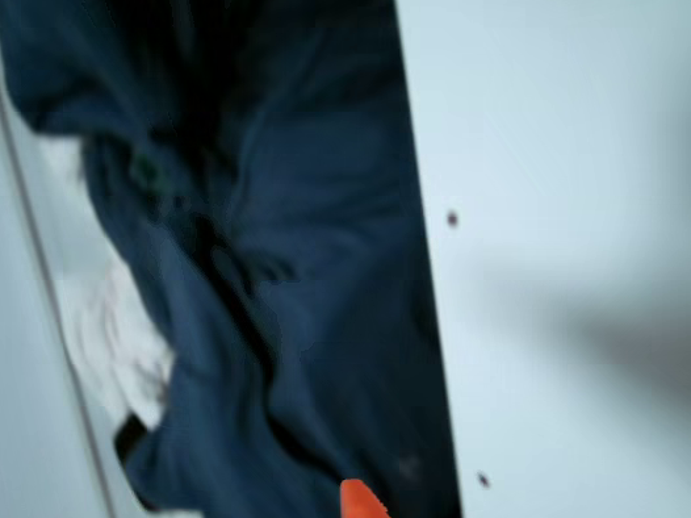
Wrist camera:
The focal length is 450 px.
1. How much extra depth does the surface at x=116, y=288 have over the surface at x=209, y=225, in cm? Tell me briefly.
That's about 37.0 cm.
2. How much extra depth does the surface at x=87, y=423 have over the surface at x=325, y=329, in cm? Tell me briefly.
That's about 60.0 cm.
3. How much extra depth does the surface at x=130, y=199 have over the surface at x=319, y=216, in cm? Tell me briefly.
That's about 30.8 cm.
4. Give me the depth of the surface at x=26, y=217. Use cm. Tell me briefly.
It's roughly 82.3 cm from the lens.
